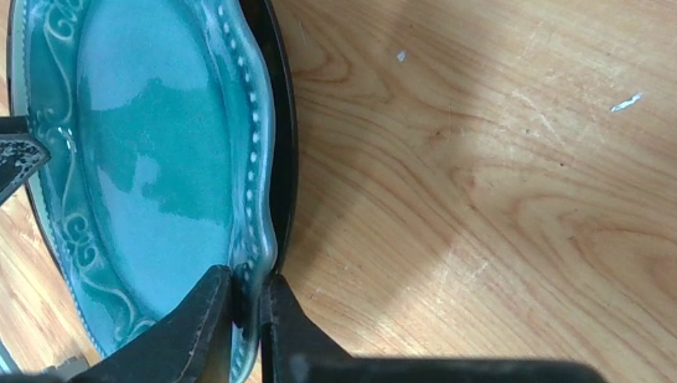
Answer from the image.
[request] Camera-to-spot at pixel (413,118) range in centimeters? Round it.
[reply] 18 cm
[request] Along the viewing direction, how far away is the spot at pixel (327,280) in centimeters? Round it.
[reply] 21 cm
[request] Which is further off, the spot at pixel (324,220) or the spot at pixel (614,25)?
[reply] the spot at pixel (324,220)
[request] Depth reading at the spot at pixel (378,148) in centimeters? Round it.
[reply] 19 cm
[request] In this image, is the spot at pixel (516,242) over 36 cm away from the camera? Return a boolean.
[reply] false
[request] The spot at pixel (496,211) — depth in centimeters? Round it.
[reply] 17 cm
